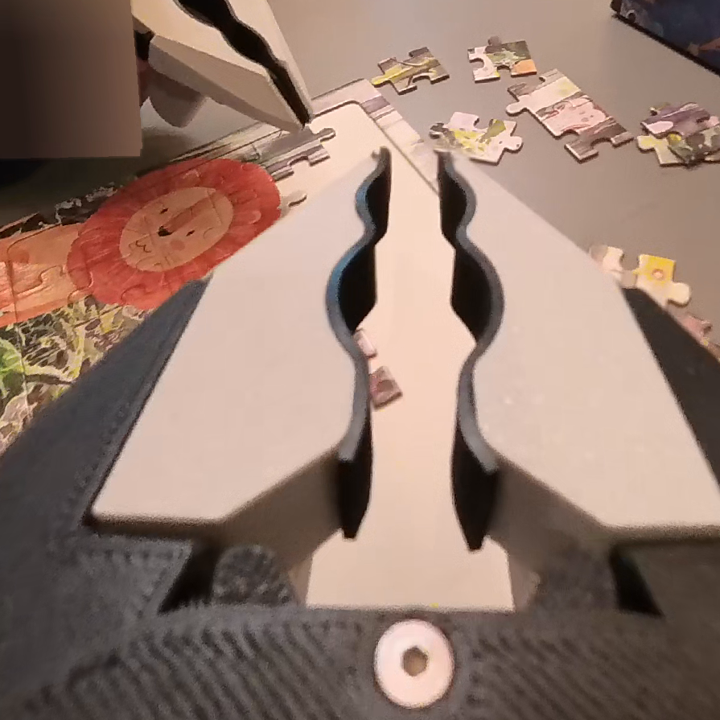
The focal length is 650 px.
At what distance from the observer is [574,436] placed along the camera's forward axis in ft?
0.242

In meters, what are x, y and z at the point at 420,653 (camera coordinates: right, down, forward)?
(0.005, 0.022, 0.059)

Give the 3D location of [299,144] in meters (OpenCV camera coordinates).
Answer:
(-0.030, -0.115, 0.324)

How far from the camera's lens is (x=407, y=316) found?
260mm

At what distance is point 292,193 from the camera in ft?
1.013

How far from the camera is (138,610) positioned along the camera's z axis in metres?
0.065

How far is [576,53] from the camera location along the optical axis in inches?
12.78

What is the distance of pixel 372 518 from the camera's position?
0.225 metres

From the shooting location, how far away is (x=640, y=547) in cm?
6.6

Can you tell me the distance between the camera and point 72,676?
2.28 inches

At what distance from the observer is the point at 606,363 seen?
8.1 cm
